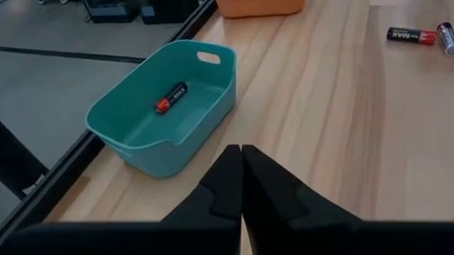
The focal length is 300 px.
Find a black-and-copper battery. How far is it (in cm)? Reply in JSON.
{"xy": [167, 102], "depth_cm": 35.2}
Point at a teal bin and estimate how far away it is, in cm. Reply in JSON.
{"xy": [160, 149], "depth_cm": 25.0}
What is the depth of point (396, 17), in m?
0.395
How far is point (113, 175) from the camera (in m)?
0.303
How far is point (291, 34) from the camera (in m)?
0.420
